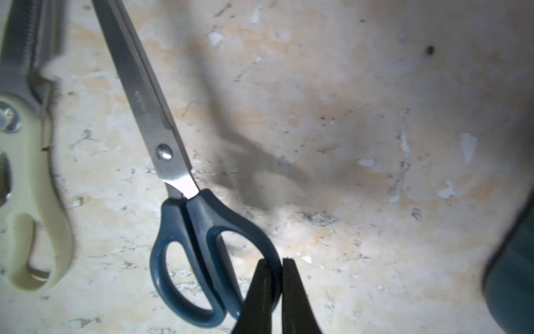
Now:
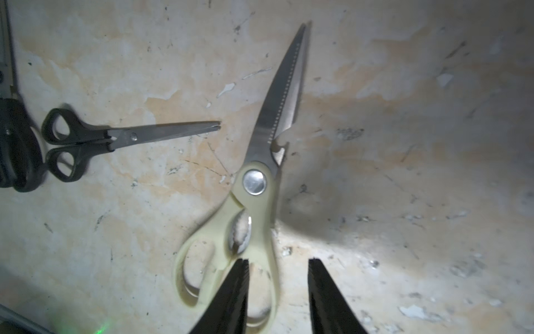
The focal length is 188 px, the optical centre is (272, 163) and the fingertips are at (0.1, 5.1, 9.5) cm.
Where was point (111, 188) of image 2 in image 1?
out of view
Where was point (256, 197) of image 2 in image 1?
[11, 136]
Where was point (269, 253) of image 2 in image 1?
[39, 201]
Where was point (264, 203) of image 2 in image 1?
[24, 144]
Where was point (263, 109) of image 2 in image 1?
[8, 27]
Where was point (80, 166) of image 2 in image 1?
out of view
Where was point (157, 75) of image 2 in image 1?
out of view
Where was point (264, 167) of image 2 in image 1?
[20, 101]
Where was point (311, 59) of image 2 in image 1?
out of view
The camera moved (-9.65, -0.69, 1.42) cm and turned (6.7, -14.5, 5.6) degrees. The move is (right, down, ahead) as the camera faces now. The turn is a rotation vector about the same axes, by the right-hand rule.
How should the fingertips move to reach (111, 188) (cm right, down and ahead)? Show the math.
Same point in image 1: out of view, so can't triangulate
Depth ≈ 14.9 cm
Right of the camera ≈ -12.9 cm
Down from the camera ≈ 1.8 cm
Offset = (right, down, depth) - fingertips = (-12.9, 1.8, 14.9) - (0.1, 5.1, 9.5) = (-13.0, -3.3, 5.4) cm
Between the fingers? no
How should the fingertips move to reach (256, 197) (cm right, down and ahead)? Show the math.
Same point in image 1: (11, 136)
Lens distortion: small
Without the rotation = (11, 136) rotated by (-6.7, 14.5, -5.6) degrees = (116, 179)
Shift in x = 116 - 256 = -140 px
Pixels from centre = 116 - 272 = -156 px
Depth = (focal length · move right - pixels from centre · move ahead) / shift = (188 · (-9.65) - (-156) · 1.42) / (-140) = (-1814.2 - (-221.52)) / (-140) = -1592.68 / (-140) = 11.4 cm
Right of the camera ≈ -1.0 cm
Down from the camera ≈ 1.9 cm
Offset = (right, down, depth) - fingertips = (-1.0, 1.9, 11.4) - (0.1, 5.1, 9.5) = (-1.1, -3.2, 1.9) cm
Between the fingers? no
